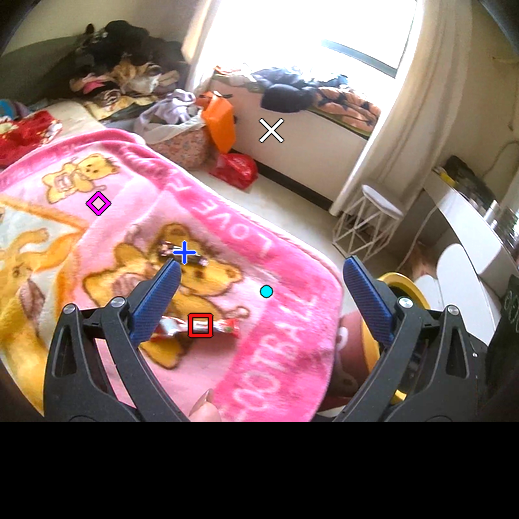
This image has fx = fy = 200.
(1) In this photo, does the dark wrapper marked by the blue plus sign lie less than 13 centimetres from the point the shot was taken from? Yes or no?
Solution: no
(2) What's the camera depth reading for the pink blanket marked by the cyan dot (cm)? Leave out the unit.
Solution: 28
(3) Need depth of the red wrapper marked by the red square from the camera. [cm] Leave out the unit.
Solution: 19
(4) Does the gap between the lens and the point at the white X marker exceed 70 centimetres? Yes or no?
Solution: yes
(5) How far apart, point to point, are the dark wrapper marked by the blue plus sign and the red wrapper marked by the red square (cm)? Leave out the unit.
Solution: 12
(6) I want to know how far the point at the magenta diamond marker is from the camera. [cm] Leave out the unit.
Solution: 29
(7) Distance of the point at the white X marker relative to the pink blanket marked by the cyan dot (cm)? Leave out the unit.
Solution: 141
